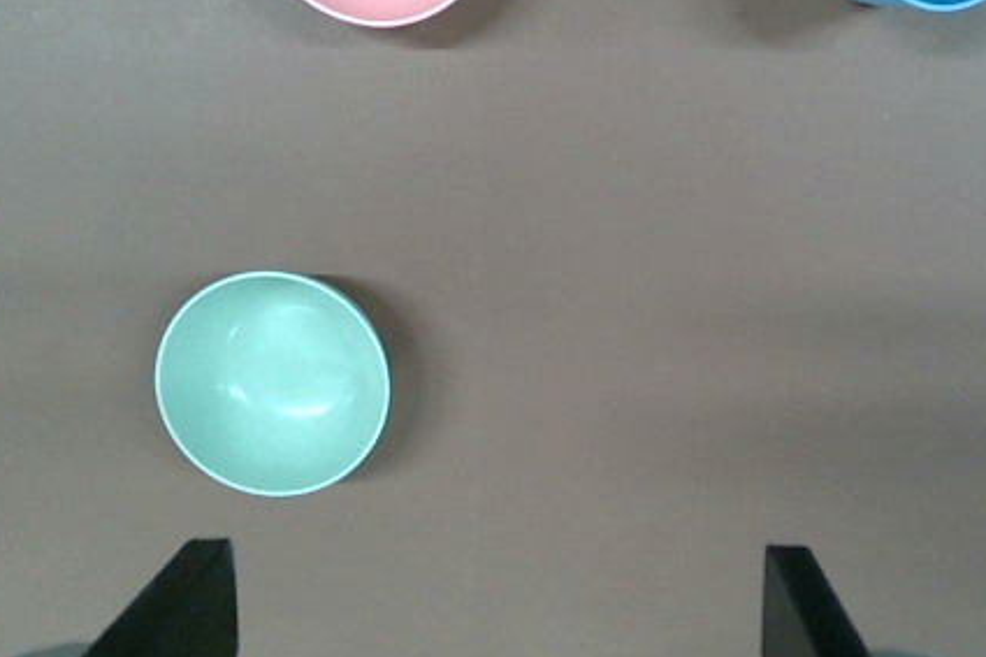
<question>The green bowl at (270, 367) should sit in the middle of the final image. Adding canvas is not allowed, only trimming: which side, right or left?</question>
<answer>right</answer>
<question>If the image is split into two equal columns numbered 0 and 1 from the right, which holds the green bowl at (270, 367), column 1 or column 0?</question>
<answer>column 1</answer>
